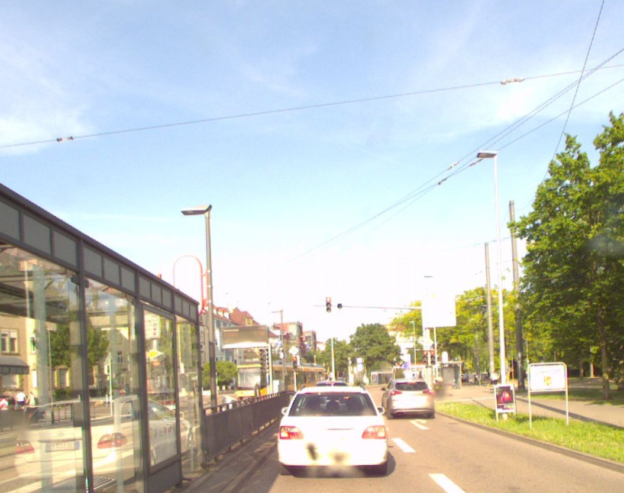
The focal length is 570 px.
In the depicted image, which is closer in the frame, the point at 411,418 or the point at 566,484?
the point at 566,484

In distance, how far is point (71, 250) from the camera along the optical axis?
4766 millimetres

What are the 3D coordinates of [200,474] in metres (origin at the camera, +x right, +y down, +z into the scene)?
(-1.66, 3.36, 8.18)

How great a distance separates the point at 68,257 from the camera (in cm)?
475

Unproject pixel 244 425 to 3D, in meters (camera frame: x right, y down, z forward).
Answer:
(-1.52, 4.03, 12.72)

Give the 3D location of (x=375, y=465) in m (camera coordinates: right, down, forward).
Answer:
(0.96, 3.15, 7.96)

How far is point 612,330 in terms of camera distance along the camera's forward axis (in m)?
26.1

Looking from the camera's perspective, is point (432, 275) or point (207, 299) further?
point (432, 275)

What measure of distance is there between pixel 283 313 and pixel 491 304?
34452 millimetres

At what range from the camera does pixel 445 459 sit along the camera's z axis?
10476 mm

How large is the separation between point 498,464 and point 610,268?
2127 centimetres

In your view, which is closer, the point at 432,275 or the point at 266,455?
the point at 266,455

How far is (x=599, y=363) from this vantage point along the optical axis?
2662 cm

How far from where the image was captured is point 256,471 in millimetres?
9375

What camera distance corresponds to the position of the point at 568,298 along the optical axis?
26717mm

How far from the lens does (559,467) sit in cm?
901

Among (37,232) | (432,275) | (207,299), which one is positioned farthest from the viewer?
(432,275)

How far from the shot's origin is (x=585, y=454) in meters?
9.96

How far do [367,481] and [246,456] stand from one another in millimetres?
3252

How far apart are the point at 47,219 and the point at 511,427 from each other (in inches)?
541

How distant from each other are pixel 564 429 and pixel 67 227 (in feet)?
41.3

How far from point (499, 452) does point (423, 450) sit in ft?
5.60

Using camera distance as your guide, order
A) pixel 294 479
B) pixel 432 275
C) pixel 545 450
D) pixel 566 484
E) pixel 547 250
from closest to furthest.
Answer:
pixel 566 484 → pixel 294 479 → pixel 545 450 → pixel 547 250 → pixel 432 275
